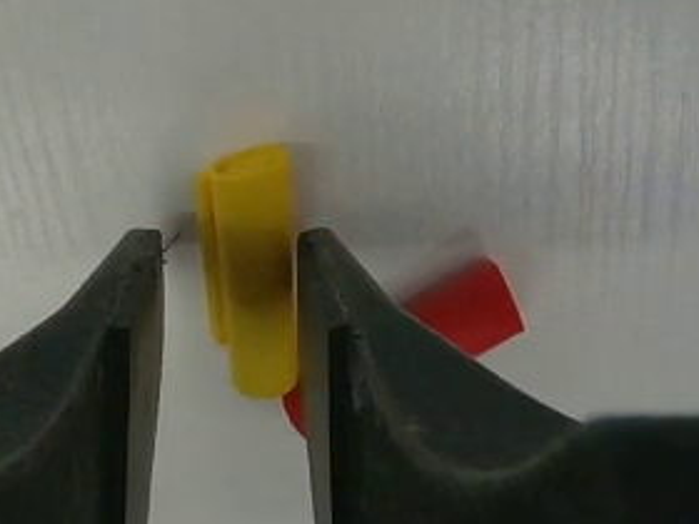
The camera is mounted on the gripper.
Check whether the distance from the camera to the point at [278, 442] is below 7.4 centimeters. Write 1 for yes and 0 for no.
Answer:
0
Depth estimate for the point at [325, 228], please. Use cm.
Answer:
~14.6 centimeters
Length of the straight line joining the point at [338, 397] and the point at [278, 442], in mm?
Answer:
~83 millimeters
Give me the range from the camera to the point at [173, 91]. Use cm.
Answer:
~14.0 centimeters
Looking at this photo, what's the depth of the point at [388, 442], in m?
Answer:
~0.075 meters
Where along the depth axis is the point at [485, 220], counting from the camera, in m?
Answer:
~0.155 meters
